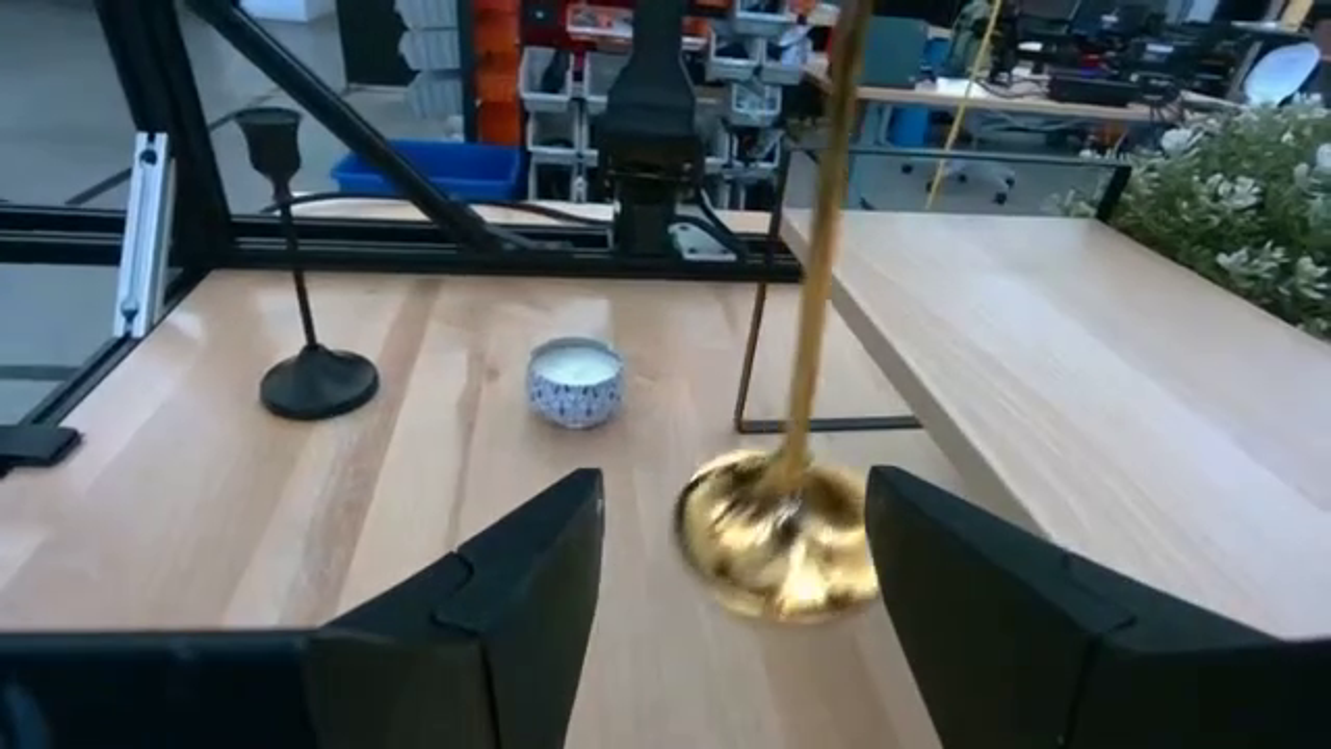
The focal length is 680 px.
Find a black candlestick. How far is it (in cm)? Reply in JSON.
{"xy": [321, 383], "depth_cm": 41.6}
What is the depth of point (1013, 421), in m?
0.213
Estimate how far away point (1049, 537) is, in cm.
17.0
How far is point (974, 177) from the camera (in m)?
3.730
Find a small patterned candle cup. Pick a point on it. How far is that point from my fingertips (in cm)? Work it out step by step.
Where the fingertips would meet: pixel (730, 491), depth ≈ 10.9 cm
Small patterned candle cup: pixel (575, 367), depth ≈ 41.6 cm
Ahead = object depth - fingertip depth = 41.6 - 10.9 = 30.7 cm
Right of the fingertips ≈ -6.6 cm
Down from the fingertips ≈ -2.5 cm
Distance = √(ahead² + right² + down²) = √(30.7² + (-6.6)² + (-2.5)²) = 31.5 cm
